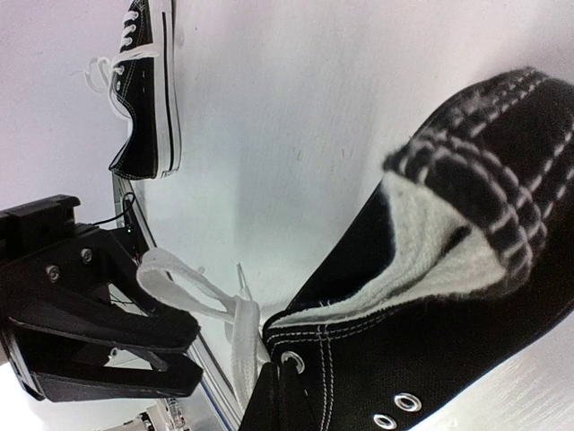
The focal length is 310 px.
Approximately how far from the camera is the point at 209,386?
0.346 m

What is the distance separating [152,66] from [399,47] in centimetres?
25.9

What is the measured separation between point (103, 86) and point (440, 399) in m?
0.392

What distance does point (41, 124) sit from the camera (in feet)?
1.512

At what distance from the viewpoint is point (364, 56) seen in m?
0.108

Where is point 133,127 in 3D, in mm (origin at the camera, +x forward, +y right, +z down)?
(273, -145, -86)

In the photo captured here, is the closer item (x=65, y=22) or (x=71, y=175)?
(x=65, y=22)

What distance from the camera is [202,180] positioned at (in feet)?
0.865

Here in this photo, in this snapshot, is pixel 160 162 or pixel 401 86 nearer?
pixel 401 86

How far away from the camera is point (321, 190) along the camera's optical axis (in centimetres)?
14.4

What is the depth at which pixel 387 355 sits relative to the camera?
0.251ft

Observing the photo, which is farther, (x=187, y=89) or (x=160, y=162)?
(x=160, y=162)

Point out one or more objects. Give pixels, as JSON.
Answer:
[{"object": "lace", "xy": [238, 337]}]

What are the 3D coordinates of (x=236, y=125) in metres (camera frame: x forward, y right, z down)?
(0.198, -0.029, -0.060)

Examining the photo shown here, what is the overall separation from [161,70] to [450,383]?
33.0 centimetres

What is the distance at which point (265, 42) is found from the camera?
157mm

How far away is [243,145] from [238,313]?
0.115 m

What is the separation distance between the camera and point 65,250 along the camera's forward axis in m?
0.115
